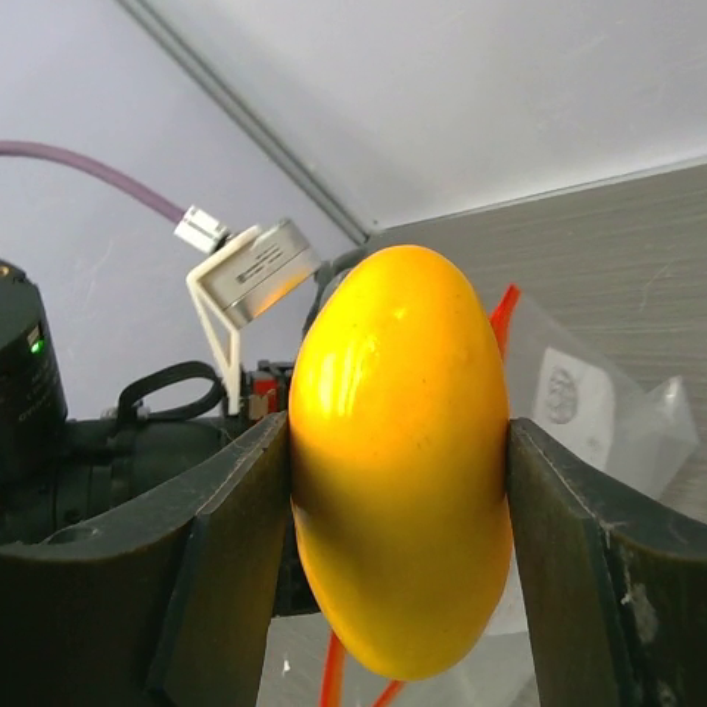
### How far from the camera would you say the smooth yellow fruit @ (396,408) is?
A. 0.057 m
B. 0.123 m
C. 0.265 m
B.

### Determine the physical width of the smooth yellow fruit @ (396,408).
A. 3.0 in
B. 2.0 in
B.

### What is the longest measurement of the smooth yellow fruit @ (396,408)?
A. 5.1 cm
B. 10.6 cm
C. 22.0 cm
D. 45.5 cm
B.

